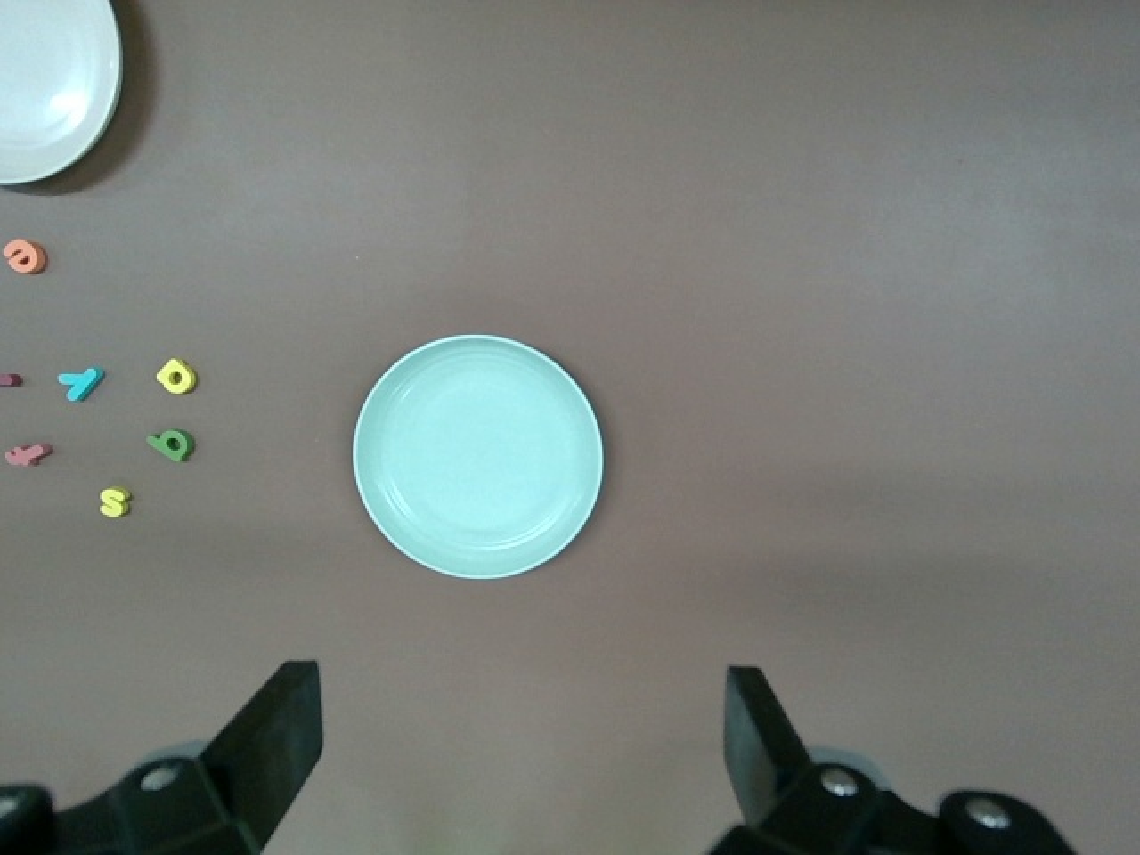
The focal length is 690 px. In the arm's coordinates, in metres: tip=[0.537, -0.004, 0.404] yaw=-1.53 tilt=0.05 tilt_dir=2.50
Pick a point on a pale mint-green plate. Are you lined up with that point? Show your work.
Pale mint-green plate: at (476, 446)
Where the gripper would land: (572, 428)
Gap right in the image: about -0.079 m
Gap up in the image: about -0.016 m
Image right, in the arm's axes = (cos(yaw), sin(yaw)) = (cos(-1.53), sin(-1.53)) = (0.041, -0.999)
Image up, in the arm's axes = (-sin(yaw), cos(yaw)) = (0.999, 0.041)
Move = gap right * image right + gap up * image up = -0.079 * (0.041, -0.999) + (-0.016) * (0.999, 0.041) = (-0.019, 0.078) m
Goal = tip + move = (0.537, -0.004) + (-0.019, 0.078) = (0.518, 0.074) m
Distance to move = sqrt((-0.019)^2 + 0.078^2) = 0.080 m
Lined up (within 0.02 m)? 0.080 >= 0.02, so no
